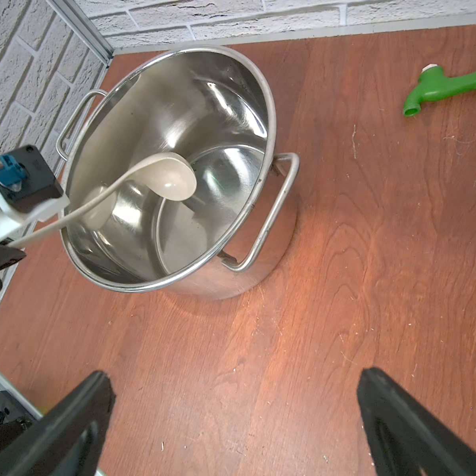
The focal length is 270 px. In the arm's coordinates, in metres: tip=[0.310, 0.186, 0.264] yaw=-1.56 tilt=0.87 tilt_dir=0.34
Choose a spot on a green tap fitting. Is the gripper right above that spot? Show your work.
Green tap fitting: at (436, 86)
Spot straight below the gripper: (314, 351)
Gap right in the picture ~ 0.181 m
Gap up in the picture ~ 0.301 m
Picture right, in the arm's axes = (cos(yaw), sin(yaw)) = (cos(-1.56), sin(-1.56)) = (0.011, -1.000)
Picture up, in the arm's axes = (-sin(yaw), cos(yaw)) = (1.000, 0.011)
Move = gap right * picture right + gap up * picture up = 0.181 * (0.011, -1.000) + 0.301 * (1.000, 0.011) = (0.303, -0.178) m
Goal = tip + move = (0.310, 0.186) + (0.303, -0.178) = (0.613, 0.008) m
Distance to move = sqrt(0.303**2 + (-0.178)**2) = 0.351 m
Lined up (within 0.02 m)? 0.351 >= 0.02, so no
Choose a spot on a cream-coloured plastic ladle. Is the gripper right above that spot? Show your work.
Cream-coloured plastic ladle: at (164, 171)
Spot straight below the gripper: (314, 351)
Gap right in the picture ~ -0.148 m
Gap up in the picture ~ 0.192 m
Picture right, in the arm's axes = (cos(yaw), sin(yaw)) = (cos(-1.56), sin(-1.56)) = (0.011, -1.000)
Picture up, in the arm's axes = (-sin(yaw), cos(yaw)) = (1.000, 0.011)
Move = gap right * picture right + gap up * picture up = -0.148 * (0.011, -1.000) + 0.192 * (1.000, 0.011) = (0.190, 0.150) m
Goal = tip + move = (0.310, 0.186) + (0.190, 0.150) = (0.500, 0.336) m
Distance to move = sqrt(0.190**2 + 0.150**2) = 0.242 m
Lined up (within 0.02 m)? 0.242 >= 0.02, so no
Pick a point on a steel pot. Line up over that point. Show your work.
Steel pot: at (193, 103)
Spot straight below the gripper: (314, 351)
Gap right in the picture ~ -0.129 m
Gap up in the picture ~ 0.302 m
Picture right, in the arm's axes = (cos(yaw), sin(yaw)) = (cos(-1.56), sin(-1.56)) = (0.011, -1.000)
Picture up, in the arm's axes = (-sin(yaw), cos(yaw)) = (1.000, 0.011)
Move = gap right * picture right + gap up * picture up = -0.129 * (0.011, -1.000) + 0.302 * (1.000, 0.011) = (0.301, 0.132) m
Goal = tip + move = (0.310, 0.186) + (0.301, 0.132) = (0.611, 0.318) m
Distance to move = sqrt(0.301**2 + 0.132**2) = 0.329 m
Lined up to begin with (within 0.02 m)? 0.329 >= 0.02, so no
